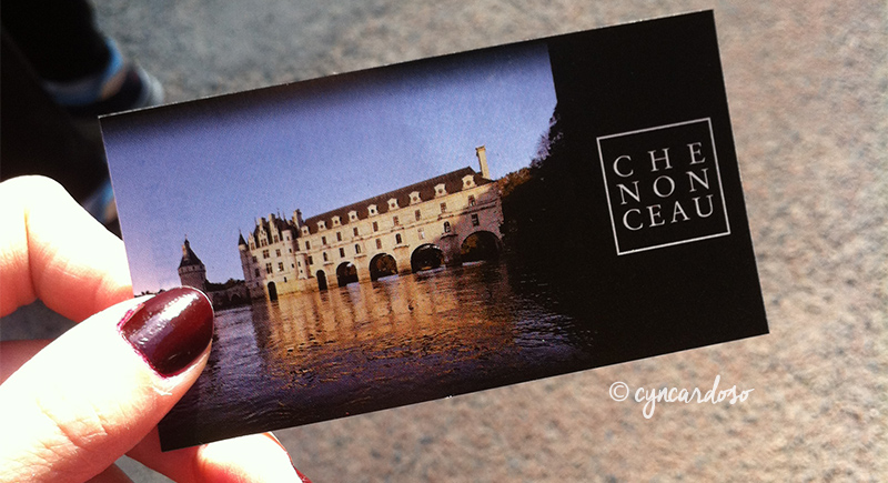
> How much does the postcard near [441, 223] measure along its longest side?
Approximately 9.8cm.
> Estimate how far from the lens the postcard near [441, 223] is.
Approximately 12.8cm.
